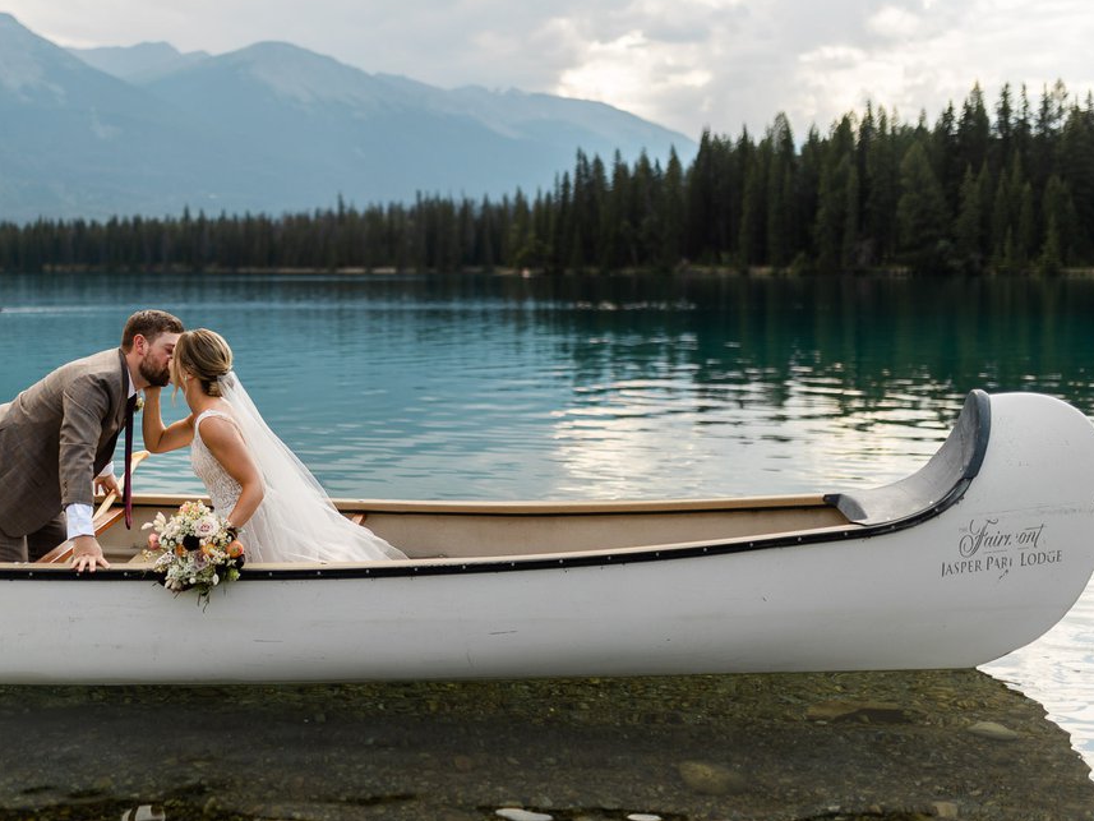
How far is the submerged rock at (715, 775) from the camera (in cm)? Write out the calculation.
Edge pixels: (678, 772), (744, 784)
True size ≈ 38.6 cm
Size in pixels = √((744 − 678)² + (784 − 772)²) = 67 px
Focal length ≈ 1190 px
Depth = focal length × true size / size in pixels = 1190 × 38.6 / 67 = 685.6 cm
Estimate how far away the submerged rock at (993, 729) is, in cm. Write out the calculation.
Edge pixels: (967, 728), (1019, 736)
True size ≈ 33.6 cm
Size in pixels = √((1019 − 967)² + (736 − 728)²) = 53 px
Depth = focal length × true size / size in pixels = 1190 × 33.6 / 53 = 754.4 cm
